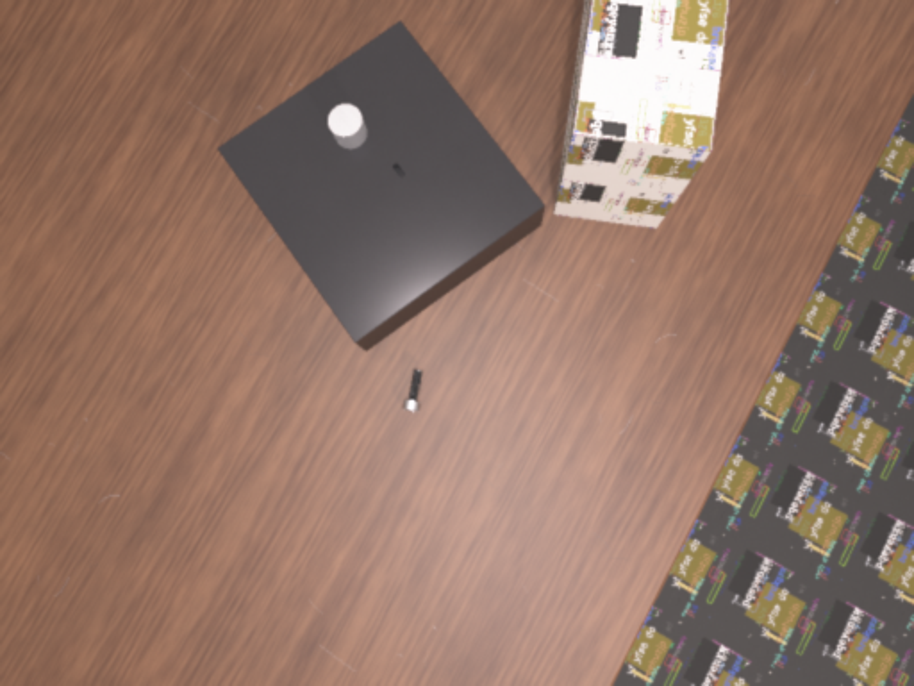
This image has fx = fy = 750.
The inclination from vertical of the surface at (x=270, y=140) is 90 degrees.
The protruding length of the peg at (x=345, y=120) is 2.1 cm.
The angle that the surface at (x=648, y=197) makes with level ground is 90 degrees.
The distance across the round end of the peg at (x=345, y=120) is 2.3 cm.
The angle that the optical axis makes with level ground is 81 degrees.
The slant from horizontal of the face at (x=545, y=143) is 0 degrees.
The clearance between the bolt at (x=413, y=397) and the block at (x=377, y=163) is 3.2 cm.
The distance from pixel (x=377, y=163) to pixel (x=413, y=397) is 16.6 cm.
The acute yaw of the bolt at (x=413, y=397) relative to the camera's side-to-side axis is 80 degrees.
